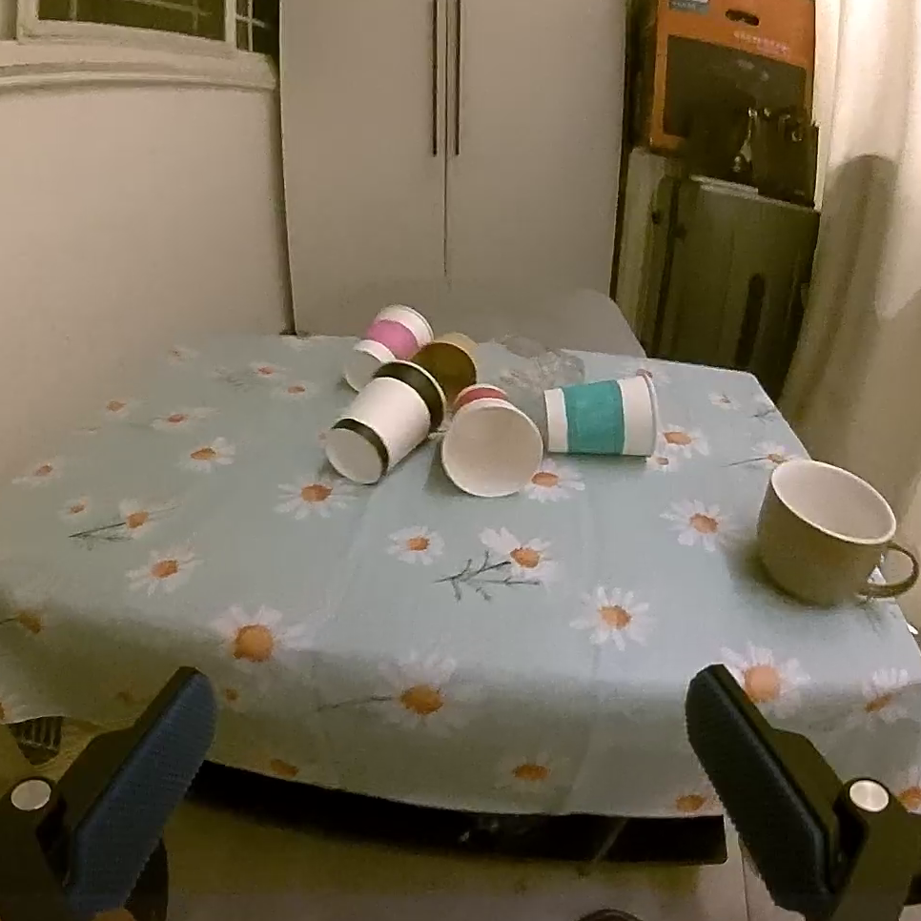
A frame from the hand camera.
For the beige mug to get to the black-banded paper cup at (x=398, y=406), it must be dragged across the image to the left.
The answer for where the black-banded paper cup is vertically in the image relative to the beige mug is up.
